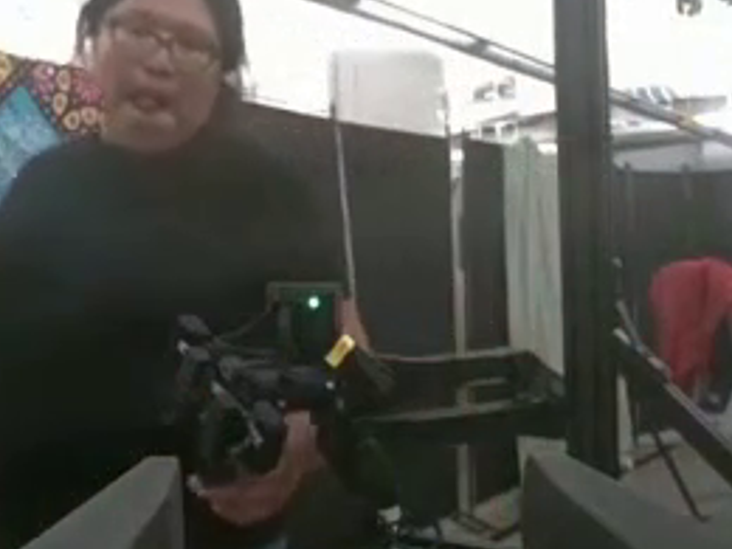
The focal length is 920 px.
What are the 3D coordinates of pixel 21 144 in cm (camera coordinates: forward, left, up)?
(223.2, 86.4, 32.4)

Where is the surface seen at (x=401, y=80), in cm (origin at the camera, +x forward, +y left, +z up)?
(365.0, -12.5, 75.0)

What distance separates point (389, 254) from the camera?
3518mm

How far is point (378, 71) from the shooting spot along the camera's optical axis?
141.08 inches

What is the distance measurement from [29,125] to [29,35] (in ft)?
0.822

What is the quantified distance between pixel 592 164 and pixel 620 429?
0.221 meters

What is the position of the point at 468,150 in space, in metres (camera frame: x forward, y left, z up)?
(3.761, -0.397, 0.489)

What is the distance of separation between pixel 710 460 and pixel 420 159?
2976 millimetres

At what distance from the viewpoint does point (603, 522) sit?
0.286 feet

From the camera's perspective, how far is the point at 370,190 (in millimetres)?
3490

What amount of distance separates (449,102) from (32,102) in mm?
1933

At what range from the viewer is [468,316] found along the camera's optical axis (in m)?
3.656

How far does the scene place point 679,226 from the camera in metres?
3.778

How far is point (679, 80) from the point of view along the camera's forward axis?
13.861 feet

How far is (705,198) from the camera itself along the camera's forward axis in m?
3.850

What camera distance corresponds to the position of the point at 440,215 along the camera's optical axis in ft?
12.110
